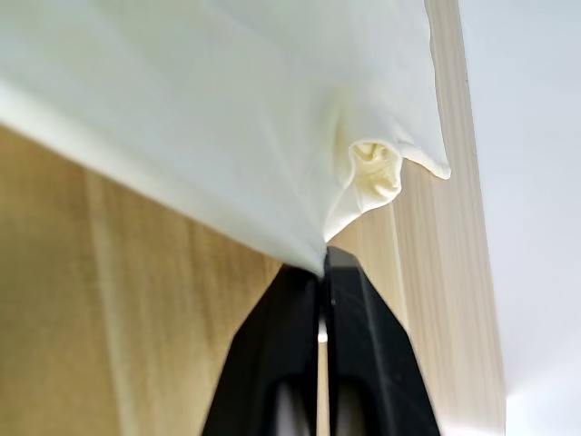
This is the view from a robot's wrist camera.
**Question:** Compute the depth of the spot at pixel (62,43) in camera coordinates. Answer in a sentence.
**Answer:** It's roughly 0.070 m from the lens.

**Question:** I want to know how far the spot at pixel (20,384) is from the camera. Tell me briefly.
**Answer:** About 0.067 m from the camera.

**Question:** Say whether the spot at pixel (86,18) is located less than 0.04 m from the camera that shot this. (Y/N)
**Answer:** N

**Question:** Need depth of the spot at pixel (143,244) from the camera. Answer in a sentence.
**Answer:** The camera is 0.080 m from the spot at pixel (143,244).

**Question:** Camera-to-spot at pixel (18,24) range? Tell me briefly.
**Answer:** 0.065 m or so.

